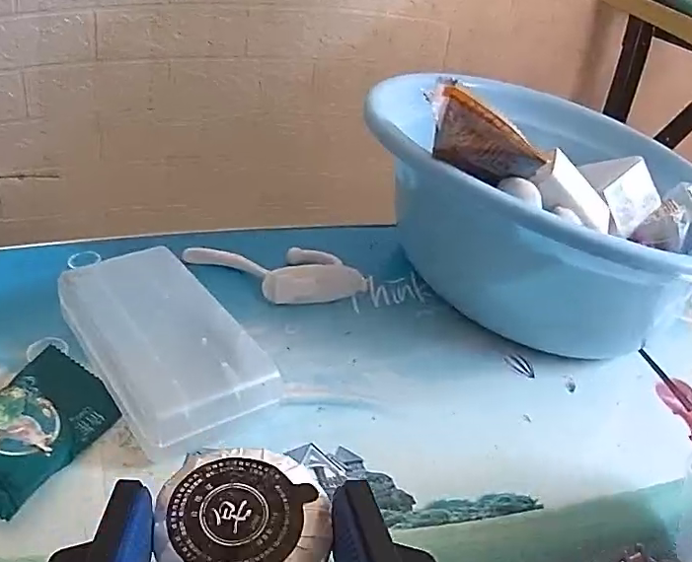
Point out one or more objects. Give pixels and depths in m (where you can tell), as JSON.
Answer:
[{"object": "small white plush toy", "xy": [312, 278], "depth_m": 0.321}, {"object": "dark green sachet", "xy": [21, 438], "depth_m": 0.205}, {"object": "black circular label", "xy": [241, 547], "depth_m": 0.108}, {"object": "clear rectangular plastic case", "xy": [166, 342]}]

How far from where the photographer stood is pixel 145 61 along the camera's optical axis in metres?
0.73

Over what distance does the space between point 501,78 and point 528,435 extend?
751 millimetres

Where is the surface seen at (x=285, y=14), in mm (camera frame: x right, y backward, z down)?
(-68, -753, -358)

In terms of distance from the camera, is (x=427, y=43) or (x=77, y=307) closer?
(x=77, y=307)

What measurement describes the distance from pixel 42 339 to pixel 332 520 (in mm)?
214

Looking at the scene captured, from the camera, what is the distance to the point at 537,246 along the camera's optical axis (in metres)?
0.27

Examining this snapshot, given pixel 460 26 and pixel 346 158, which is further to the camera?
pixel 346 158

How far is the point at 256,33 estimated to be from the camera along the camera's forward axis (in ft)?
2.48

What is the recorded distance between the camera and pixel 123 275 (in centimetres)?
27.4

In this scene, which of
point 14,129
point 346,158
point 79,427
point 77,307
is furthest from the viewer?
point 346,158

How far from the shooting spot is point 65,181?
0.79 meters

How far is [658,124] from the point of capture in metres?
0.98

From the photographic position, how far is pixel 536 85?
3.009ft

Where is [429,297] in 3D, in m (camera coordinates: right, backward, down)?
(0.049, -0.352, 0.009)

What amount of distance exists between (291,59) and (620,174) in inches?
23.11

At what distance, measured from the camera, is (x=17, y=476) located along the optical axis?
0.19 m

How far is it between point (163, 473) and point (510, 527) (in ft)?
0.47
